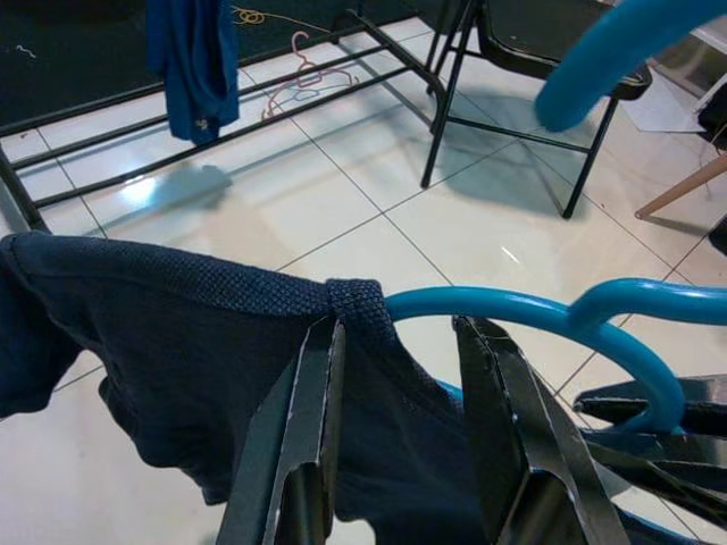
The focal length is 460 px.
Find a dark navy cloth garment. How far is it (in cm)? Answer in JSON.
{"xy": [190, 33], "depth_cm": 71.2}
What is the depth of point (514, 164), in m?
1.278
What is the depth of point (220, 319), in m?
0.116
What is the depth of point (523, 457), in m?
0.069
